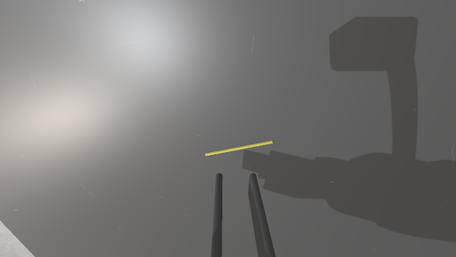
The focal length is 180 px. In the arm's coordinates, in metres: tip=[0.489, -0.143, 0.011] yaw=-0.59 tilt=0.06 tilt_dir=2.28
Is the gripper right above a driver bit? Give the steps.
Driver bit: at (239, 148)
Where the gripper would land: (235, 154)
Offset right in the picture ≈ 0.003 m
Offset up in the picture ≈ 0.009 m
Picture right, in the arm's axes = (cos(yaw), sin(yaw)) = (cos(-0.59), sin(-0.59)) = (0.831, -0.556)
Picture up, in the arm's axes = (-sin(yaw), cos(yaw)) = (0.556, 0.831)
Move = offset right × picture right + offset up × picture up = 0.003 × (0.831, -0.556) + 0.009 × (0.556, 0.831) = (0.007, 0.006) m
Target = tip + move = (0.489, -0.143) + (0.007, 0.006) = (0.496, -0.137) m
Length of the move = √(0.007² + 0.006²) = 0.009 m
Lined up (within 0.02 m)? 0.009 < 0.02, so yes
